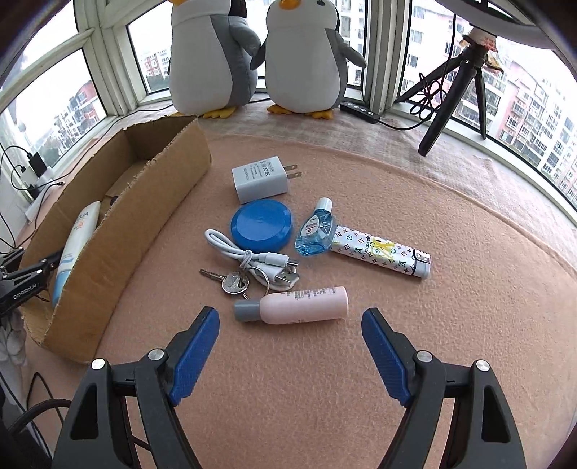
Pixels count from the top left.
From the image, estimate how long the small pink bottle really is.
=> 0.071 m
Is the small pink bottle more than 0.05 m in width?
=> nope
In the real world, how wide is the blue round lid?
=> 0.048 m
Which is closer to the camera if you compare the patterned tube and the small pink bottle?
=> the small pink bottle
